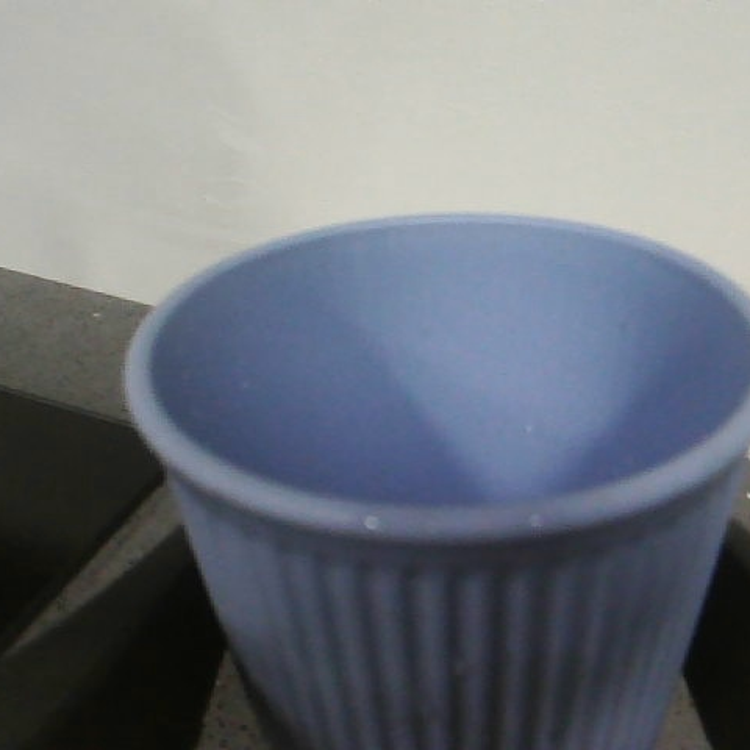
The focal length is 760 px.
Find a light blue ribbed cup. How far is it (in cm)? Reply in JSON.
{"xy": [450, 441], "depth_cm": 14.5}
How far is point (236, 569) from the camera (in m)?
0.077
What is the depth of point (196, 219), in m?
0.408
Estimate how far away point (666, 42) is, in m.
0.320
